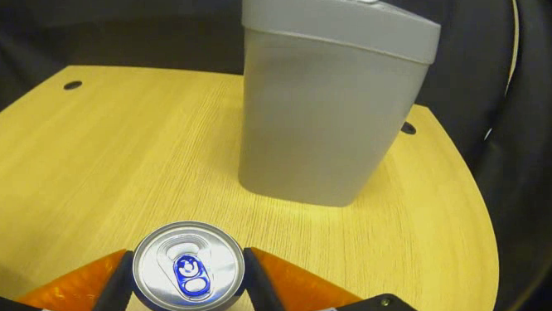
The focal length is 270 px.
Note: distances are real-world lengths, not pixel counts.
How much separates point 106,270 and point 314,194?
275 mm

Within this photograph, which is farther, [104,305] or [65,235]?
[65,235]

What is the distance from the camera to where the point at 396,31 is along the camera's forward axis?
0.180 m

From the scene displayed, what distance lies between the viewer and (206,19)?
0.509m

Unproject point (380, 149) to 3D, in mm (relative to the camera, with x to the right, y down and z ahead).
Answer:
(121, -6, 284)

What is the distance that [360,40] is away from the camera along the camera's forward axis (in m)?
0.191

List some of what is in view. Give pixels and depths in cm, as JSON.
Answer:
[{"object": "bin", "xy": [318, 110], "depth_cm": 25.2}]

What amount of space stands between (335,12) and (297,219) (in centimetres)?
26.7

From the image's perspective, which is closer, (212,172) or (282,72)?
(282,72)

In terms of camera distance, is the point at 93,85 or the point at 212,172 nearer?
the point at 212,172

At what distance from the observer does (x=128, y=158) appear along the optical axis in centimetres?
35.5

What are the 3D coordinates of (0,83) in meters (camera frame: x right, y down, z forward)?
(-0.845, -0.265, 0.450)

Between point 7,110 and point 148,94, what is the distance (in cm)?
39.6

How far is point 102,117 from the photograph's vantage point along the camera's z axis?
416 millimetres

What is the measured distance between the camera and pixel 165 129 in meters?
0.419

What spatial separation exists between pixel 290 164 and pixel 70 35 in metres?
0.706

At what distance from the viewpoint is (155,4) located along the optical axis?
46.6 centimetres

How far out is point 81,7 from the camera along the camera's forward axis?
16.91 inches
